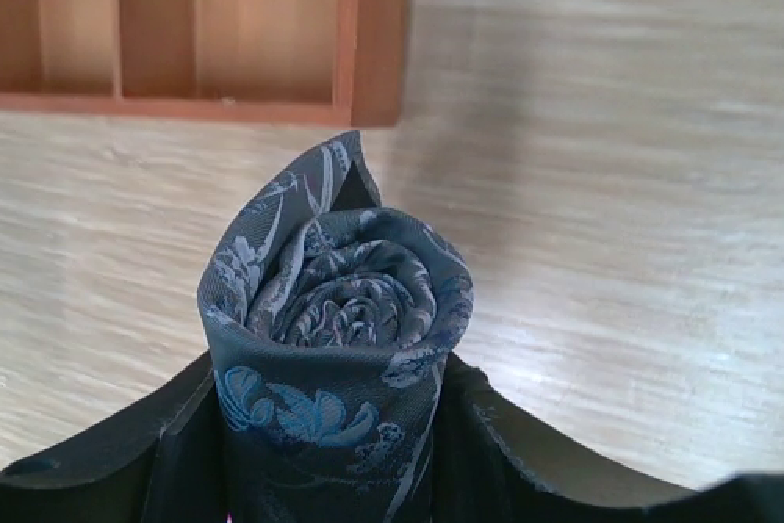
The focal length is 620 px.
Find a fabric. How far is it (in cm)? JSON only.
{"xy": [335, 312], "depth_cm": 12.3}
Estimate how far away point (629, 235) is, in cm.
20.9
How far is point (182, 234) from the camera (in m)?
0.277
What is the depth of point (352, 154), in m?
0.155
